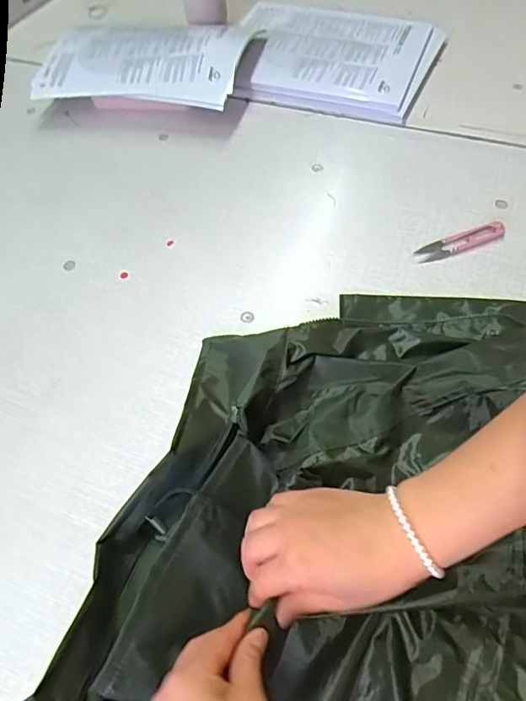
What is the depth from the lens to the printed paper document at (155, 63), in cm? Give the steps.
Edges: (44, 59), (236, 71)
Actual span across the line of sight ≈ 28.3 cm
Span in the image = √((236 - 44)² + (71 - 59)²) = 192 px
Focal length ≈ 500 px
Depth = focal length · actual span / span in the image = 500 · 28.3 / 192 = 73.7 cm
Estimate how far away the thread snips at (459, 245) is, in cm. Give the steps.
Edges: (417, 258), (505, 228)
Actual span across the line of sight ≈ 10.2 cm
Span in the image = √((505 - 417)² + (258 - 228)²) = 93 px
Depth = focal length · actual span / span in the image = 500 · 10.2 / 93 = 54.8 cm
